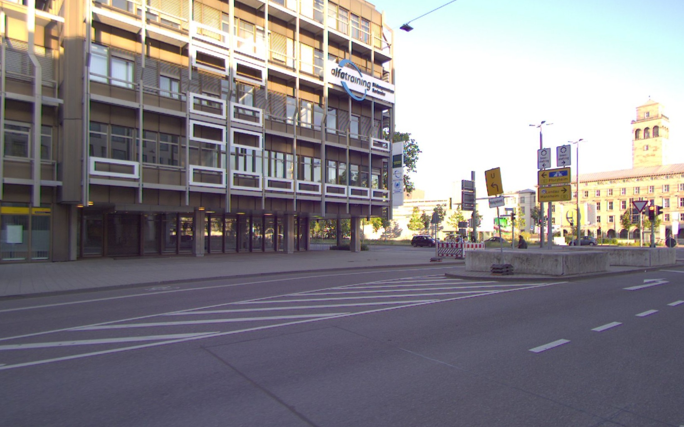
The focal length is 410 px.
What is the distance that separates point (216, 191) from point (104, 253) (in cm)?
897

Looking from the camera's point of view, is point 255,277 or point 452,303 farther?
point 255,277

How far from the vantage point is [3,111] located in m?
20.4

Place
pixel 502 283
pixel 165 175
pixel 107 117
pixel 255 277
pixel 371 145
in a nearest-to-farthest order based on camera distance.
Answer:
pixel 502 283
pixel 255 277
pixel 107 117
pixel 165 175
pixel 371 145

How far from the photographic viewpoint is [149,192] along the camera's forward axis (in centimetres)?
2261

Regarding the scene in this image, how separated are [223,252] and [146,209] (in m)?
5.76

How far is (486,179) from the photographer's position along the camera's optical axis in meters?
14.7

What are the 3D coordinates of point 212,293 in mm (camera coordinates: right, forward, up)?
(-3146, 9829, -1874)

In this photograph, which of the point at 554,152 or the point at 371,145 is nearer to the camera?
the point at 554,152

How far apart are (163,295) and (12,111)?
1801 cm

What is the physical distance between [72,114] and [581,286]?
23096mm

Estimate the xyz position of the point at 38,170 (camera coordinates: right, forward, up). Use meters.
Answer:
(-15.95, 21.27, 2.16)

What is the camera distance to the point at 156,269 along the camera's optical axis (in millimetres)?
16825

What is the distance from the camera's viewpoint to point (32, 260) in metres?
20.3

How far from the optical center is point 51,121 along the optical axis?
21745mm

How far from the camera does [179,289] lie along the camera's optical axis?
1079cm

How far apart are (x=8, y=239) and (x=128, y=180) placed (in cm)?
673

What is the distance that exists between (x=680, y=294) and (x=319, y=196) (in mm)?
22272

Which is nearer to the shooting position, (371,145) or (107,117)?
(107,117)

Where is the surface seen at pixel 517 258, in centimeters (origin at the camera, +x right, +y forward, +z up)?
(620, 1461, -153)

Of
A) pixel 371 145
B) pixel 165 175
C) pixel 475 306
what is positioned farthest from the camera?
pixel 371 145

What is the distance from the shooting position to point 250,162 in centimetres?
3248

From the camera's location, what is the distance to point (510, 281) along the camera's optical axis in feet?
38.6
